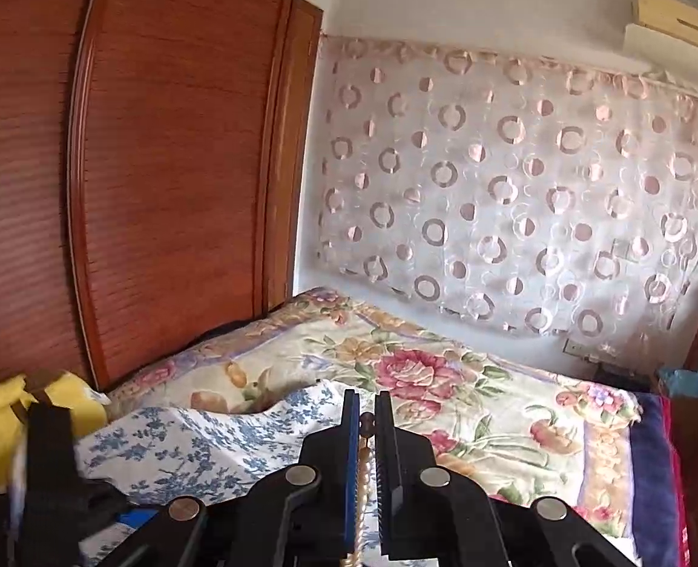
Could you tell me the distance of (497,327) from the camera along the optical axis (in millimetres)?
1943

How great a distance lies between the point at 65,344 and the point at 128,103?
2.098 feet

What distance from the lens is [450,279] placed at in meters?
2.020

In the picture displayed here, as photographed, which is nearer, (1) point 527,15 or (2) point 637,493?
(2) point 637,493

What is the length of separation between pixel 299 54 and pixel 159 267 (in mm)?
1591

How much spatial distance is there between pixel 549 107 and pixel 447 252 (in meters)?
0.979

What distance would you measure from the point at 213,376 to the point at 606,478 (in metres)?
1.069

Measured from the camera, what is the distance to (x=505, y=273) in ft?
6.109

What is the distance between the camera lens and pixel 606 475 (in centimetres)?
70.4

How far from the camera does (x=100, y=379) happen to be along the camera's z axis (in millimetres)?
846

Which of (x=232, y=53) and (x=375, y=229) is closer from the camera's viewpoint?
(x=232, y=53)

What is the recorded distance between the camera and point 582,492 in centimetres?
66.1

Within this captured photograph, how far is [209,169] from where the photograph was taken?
1066 mm

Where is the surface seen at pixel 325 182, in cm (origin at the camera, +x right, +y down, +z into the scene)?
(-14.9, -62.6, 225.3)

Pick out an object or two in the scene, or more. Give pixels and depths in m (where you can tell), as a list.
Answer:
- wooden wardrobe (157, 174): 0.901 m
- yellow plush toy (0, 416)

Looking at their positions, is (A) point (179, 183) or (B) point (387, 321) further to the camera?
(B) point (387, 321)

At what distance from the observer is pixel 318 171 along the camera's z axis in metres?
2.257

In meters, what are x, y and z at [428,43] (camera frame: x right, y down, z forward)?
(0.423, -1.350, 1.734)
